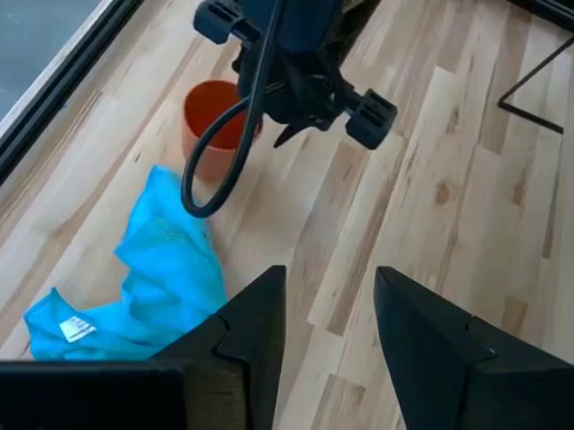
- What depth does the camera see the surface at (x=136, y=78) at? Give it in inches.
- Roughly 19.4in.
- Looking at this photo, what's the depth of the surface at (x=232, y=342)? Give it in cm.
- Roughly 6.3cm.
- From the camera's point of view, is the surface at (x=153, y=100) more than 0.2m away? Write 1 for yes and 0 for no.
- 1
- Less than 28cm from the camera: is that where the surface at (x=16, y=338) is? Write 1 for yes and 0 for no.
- 0
